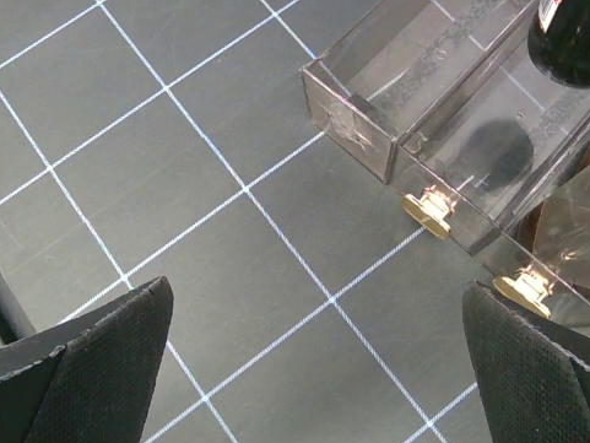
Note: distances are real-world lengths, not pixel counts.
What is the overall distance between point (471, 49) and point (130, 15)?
28.2cm

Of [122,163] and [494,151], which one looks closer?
[494,151]

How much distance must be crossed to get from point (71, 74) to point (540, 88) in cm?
37.4

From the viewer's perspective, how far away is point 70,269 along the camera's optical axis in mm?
358

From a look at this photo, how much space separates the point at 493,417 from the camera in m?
0.12

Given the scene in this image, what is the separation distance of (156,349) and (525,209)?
0.931 feet

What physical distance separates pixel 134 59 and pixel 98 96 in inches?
1.64

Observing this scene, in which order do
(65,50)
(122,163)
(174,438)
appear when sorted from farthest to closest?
(65,50), (122,163), (174,438)

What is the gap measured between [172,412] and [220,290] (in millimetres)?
88

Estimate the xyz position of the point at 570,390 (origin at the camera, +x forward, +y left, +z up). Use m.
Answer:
(0.081, -0.049, -0.030)

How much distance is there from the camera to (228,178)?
366 mm

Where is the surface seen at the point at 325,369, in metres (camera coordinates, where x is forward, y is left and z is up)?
(0.322, -0.021, -0.101)

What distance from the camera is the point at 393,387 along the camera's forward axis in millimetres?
315

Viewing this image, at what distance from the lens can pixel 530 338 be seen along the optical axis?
0.322ft

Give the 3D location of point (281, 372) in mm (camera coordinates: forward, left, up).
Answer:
(325, 9, -103)

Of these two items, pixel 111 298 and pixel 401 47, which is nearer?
pixel 111 298

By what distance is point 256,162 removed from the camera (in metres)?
0.37

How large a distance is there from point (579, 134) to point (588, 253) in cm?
14.5

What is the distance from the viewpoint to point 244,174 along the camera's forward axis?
36.6 cm

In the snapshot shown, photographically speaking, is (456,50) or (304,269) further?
(456,50)

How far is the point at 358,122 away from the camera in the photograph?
0.30 m

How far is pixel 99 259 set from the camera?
358 mm

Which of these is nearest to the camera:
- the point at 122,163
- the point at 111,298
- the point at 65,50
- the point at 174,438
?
the point at 174,438
